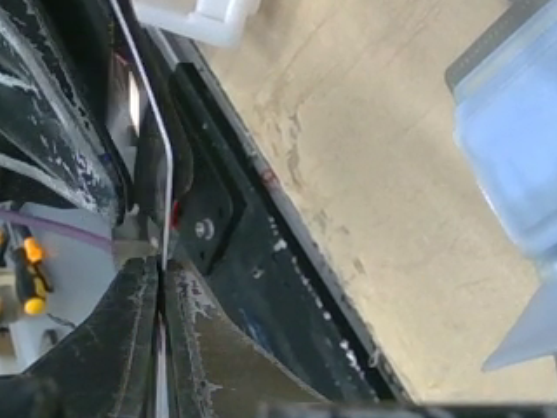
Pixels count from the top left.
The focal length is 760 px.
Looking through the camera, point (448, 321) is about 34 cm away.
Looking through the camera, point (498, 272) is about 31 cm away.
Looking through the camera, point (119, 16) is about 16 cm away.
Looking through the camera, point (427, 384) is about 35 cm away.
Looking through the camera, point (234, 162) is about 47 cm away.
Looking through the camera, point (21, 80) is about 16 cm away.
